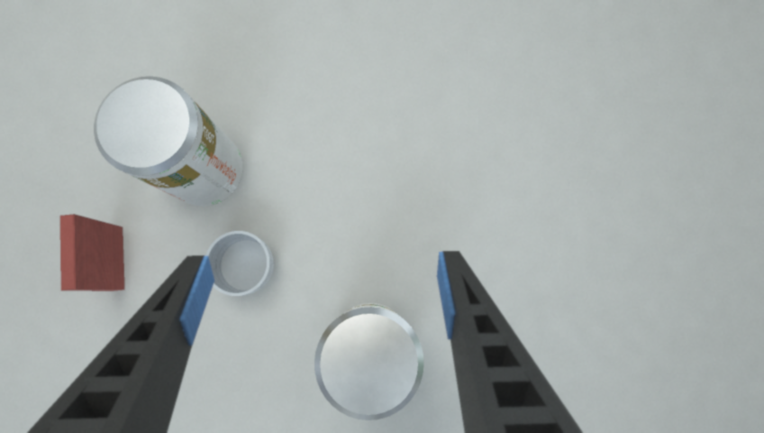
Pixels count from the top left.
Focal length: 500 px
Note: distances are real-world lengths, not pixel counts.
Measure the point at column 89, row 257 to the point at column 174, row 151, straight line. 5.0in
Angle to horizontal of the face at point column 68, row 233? 2 degrees
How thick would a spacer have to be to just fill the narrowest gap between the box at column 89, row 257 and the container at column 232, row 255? 3.0in
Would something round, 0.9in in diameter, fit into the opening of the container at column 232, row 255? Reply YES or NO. YES
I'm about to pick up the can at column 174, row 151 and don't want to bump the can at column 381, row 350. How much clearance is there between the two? 5.5in
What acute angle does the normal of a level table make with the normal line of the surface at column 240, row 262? 0 degrees
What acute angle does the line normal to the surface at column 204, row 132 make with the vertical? 90 degrees
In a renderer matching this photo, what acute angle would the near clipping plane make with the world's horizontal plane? 9 degrees
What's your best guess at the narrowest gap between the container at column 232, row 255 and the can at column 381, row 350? 2.5in
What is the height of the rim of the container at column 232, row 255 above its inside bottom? 1.1in
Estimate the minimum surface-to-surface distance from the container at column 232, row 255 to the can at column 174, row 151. 1.3in
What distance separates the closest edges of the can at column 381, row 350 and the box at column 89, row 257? 7.0in
